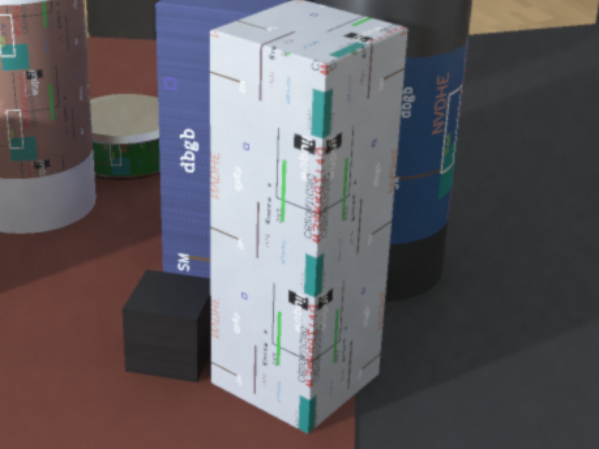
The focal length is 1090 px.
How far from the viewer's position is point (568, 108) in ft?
3.049

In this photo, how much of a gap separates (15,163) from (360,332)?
0.866 ft

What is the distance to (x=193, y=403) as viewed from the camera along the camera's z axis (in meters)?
0.566

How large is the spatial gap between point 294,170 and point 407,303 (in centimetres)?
19.9

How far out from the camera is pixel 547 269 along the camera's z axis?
698mm

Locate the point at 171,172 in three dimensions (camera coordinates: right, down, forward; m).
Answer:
(-0.075, -0.030, 0.640)

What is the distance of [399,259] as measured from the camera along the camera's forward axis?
64.4 cm

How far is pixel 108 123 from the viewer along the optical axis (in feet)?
2.572

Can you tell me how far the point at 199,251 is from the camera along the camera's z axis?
0.661 meters

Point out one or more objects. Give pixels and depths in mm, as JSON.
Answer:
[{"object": "cube", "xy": [168, 325], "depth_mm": 567}, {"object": "box", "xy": [302, 204], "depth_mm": 491}]

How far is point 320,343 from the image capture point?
0.528 meters

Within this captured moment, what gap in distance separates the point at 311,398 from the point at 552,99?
49.9cm

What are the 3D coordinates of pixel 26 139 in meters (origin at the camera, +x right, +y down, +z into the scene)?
(-0.171, -0.054, 0.680)

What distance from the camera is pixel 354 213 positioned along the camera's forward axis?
513mm
